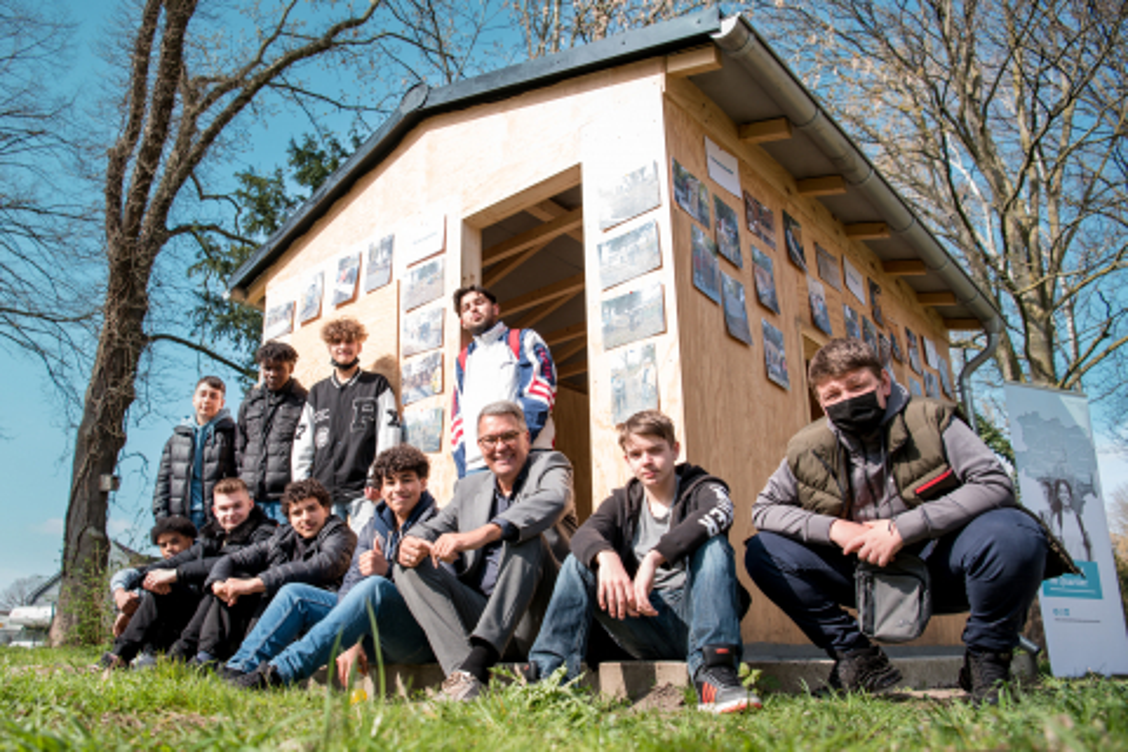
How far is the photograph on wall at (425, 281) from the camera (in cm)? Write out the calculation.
Edges: (442, 258), (403, 310)
Actual size ≈ 46.0 cm
Size in pixels = √((442 - 403)² + (310 - 258)²) = 65 px
Focal length ≈ 850 px
Depth = focal length · actual size / size in pixels = 850 · 46.0 / 65 = 601.5 cm
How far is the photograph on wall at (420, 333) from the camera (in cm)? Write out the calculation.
Edges: (422, 308), (422, 352)
Actual size ≈ 30.4 cm
Size in pixels = 352 - 308 = 44 px
Depth = focal length · actual size / size in pixels = 850 · 30.4 / 44 = 587.3 cm
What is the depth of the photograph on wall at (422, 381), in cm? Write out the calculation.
Edges: (441, 352), (403, 405)
Actual size ≈ 44.4 cm
Size in pixels = √((441 - 403)² + (405 - 352)²) = 65 px
Depth = focal length · actual size / size in pixels = 850 · 44.4 / 65 = 580.6 cm
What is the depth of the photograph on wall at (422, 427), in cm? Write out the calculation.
Edges: (428, 408), (428, 453)
Actual size ≈ 29.6 cm
Size in pixels = 453 - 408 = 45 px
Depth = focal length · actual size / size in pixels = 850 · 29.6 / 45 = 559.1 cm
